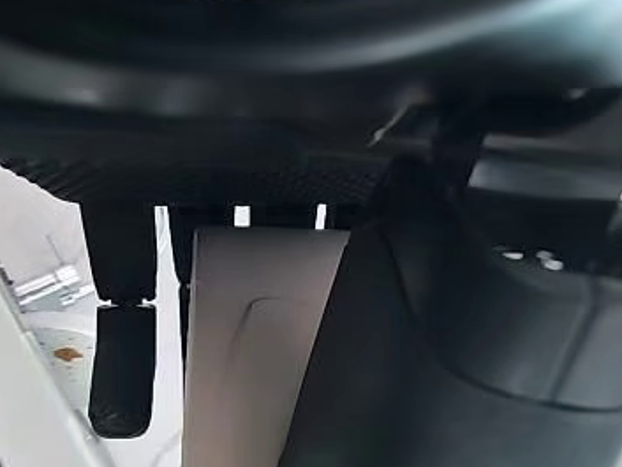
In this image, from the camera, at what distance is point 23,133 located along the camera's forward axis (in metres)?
0.057

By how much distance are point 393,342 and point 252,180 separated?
3.7 centimetres

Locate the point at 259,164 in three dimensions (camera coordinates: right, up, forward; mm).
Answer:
(-7, 8, 68)

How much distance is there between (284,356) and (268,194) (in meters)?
0.028

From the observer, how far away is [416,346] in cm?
5.9

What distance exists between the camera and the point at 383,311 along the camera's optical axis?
2.44 inches

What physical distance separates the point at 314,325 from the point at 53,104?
2.18 inches

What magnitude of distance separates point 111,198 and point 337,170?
42 mm

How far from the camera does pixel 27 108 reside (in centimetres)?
5.4

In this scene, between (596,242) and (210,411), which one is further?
(210,411)

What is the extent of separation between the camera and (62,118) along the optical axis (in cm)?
5.5

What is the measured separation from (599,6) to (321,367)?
0.158 ft

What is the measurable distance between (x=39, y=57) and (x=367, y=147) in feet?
0.113

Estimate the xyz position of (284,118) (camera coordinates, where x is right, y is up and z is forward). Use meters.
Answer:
(-0.003, 0.011, 0.056)

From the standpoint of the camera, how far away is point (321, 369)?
2.82 inches

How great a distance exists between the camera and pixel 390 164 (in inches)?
2.58

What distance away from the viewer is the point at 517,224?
0.179 ft

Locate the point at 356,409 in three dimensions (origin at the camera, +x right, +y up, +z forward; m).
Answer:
(0.006, -0.022, 0.065)

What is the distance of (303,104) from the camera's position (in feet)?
0.182

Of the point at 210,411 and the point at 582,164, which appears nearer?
the point at 582,164

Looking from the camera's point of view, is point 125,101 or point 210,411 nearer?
point 125,101
